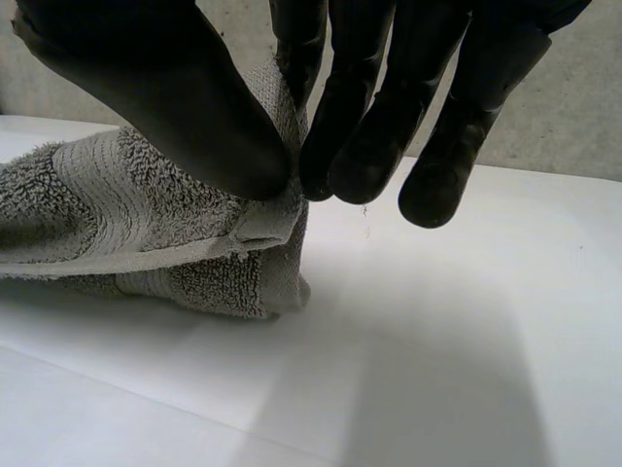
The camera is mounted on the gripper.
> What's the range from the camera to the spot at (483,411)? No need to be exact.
15 cm
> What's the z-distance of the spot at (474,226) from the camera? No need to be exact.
34 cm
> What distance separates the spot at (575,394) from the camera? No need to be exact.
16 cm
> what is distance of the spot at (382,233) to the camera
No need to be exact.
32 cm
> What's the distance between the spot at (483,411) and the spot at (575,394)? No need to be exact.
4 cm
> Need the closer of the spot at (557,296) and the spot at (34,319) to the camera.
the spot at (34,319)
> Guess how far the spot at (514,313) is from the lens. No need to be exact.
21 cm
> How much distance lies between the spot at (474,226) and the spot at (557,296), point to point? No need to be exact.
11 cm
